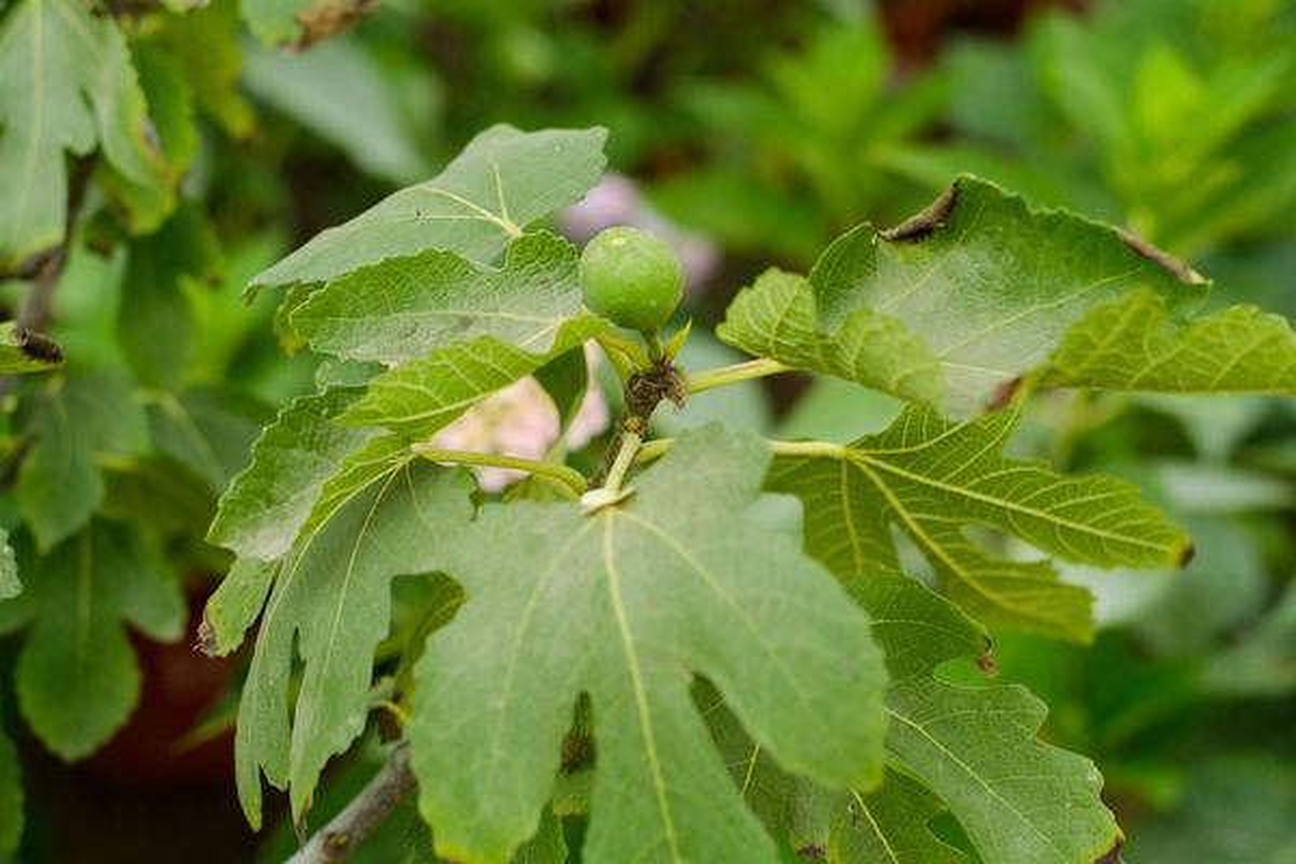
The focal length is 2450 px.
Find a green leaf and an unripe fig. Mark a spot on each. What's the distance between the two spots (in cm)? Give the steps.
Green leaf: pixel (968, 290), depth ≈ 57.5 cm
Unripe fig: pixel (631, 277), depth ≈ 57.2 cm
Gap in the image plane ≈ 7.9 cm
Depth gap = 57.5 - 57.2 = 0.3 cm
Total distance = √(gap in the image plane² + depth gap²) = √(7.9² + 0.3²) = 7.9 cm
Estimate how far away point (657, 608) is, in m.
0.528
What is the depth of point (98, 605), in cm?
81.7
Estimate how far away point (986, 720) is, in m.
0.598
